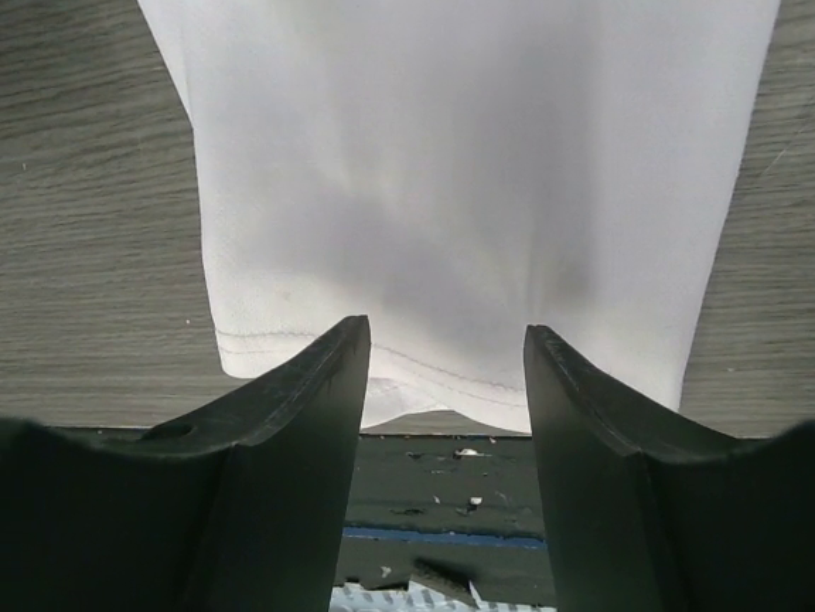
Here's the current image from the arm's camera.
fingertip distance (the shirt at (467, 116)) ... 6.0cm.
